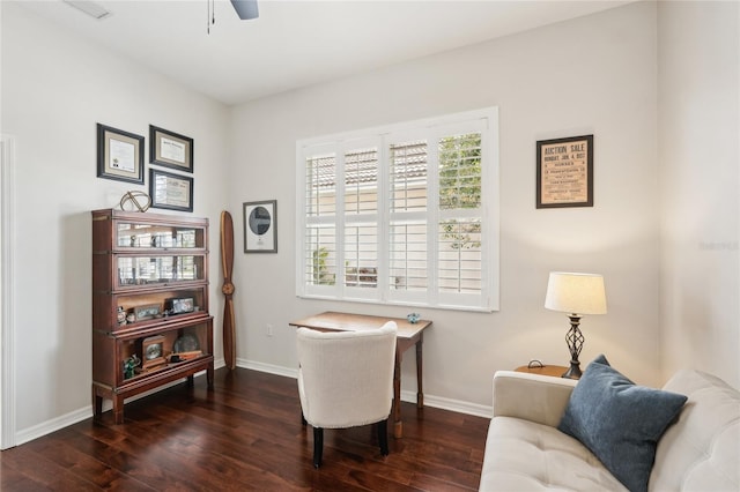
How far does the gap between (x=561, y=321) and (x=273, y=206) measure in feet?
9.53

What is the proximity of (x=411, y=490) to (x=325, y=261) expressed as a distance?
2091mm

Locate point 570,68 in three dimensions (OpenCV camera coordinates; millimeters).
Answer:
(1476, -1306, 2543)

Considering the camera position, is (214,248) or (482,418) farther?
(214,248)

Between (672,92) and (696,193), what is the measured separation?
73 cm

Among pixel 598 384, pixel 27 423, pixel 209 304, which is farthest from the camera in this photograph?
pixel 209 304

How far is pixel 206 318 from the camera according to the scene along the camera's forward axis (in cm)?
336

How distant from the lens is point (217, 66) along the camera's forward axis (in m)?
3.20

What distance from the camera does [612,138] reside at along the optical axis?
7.97 feet

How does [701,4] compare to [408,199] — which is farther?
[408,199]

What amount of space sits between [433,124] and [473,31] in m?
0.73

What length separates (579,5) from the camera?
7.89 feet

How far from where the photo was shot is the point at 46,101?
254 centimetres

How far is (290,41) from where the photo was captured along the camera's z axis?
2.81 meters

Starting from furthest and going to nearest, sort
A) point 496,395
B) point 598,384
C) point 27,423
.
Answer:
point 27,423 > point 496,395 > point 598,384

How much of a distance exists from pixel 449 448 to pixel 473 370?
0.69 m

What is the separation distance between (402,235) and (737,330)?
6.94 ft

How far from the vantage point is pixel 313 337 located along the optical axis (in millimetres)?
2033

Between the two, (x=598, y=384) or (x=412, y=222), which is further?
(x=412, y=222)

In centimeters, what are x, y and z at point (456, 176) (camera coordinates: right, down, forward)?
(72, -58, 288)

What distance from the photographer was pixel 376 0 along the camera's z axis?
2369mm

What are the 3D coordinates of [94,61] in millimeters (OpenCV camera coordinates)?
(-2267, -1516, 2842)

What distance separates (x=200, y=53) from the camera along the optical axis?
3004 mm
